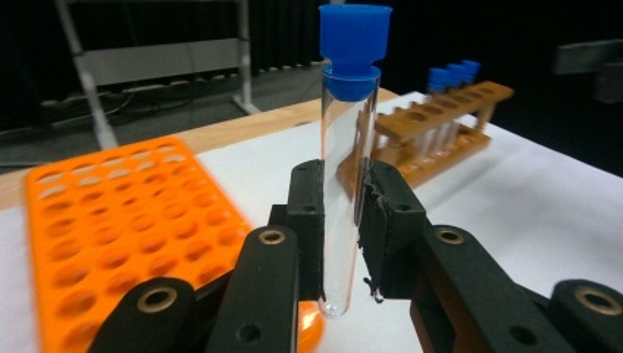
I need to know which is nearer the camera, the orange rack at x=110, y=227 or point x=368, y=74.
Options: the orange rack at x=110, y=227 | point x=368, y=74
point x=368, y=74
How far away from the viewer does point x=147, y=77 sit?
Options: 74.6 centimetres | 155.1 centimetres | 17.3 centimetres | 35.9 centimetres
155.1 centimetres
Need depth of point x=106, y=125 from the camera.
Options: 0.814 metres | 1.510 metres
1.510 metres
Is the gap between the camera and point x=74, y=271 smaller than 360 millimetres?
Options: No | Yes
Yes
